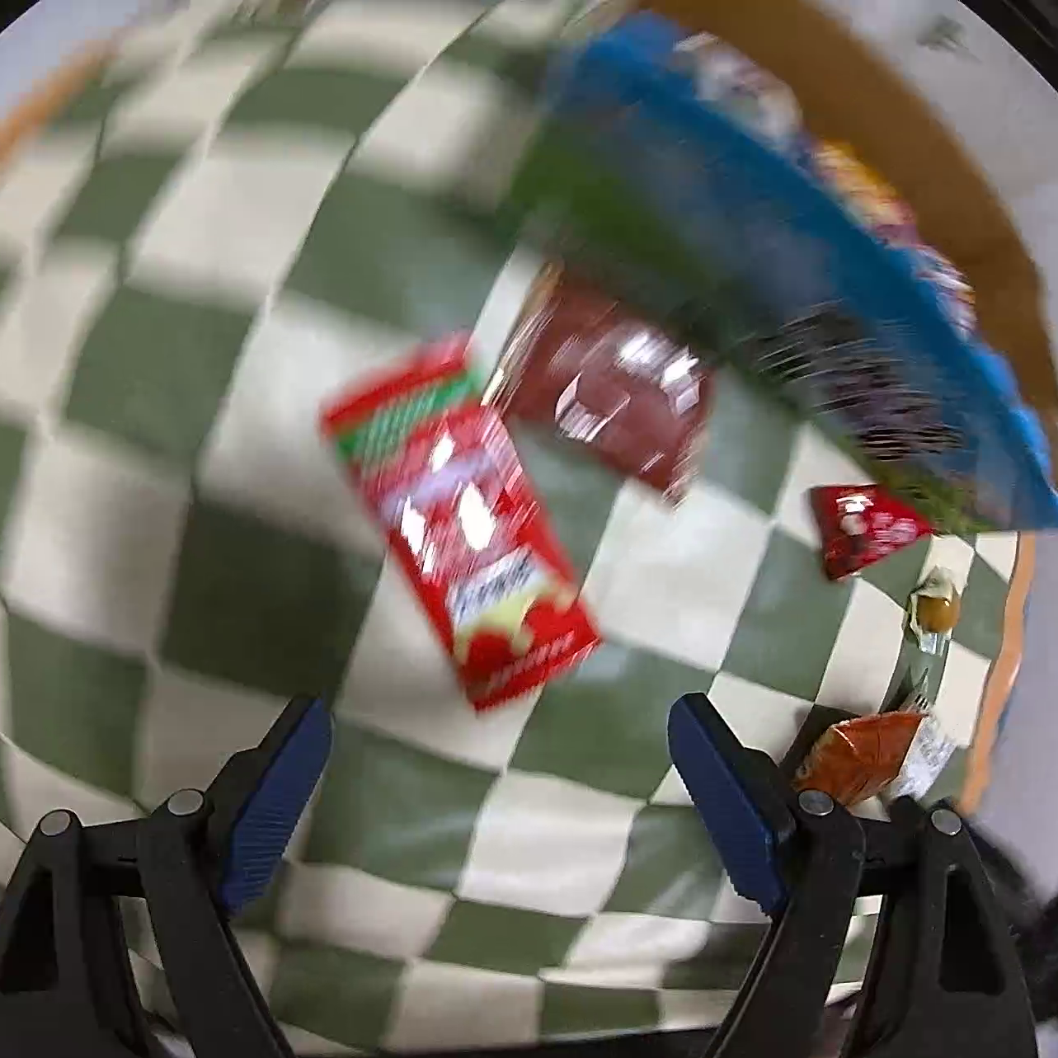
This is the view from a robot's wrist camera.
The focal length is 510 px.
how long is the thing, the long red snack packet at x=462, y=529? It's 127mm long.
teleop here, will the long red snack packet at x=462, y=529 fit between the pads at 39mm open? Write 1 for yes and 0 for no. 0
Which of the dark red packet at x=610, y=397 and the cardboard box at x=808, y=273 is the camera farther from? It's the dark red packet.
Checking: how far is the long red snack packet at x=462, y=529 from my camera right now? About 177mm.
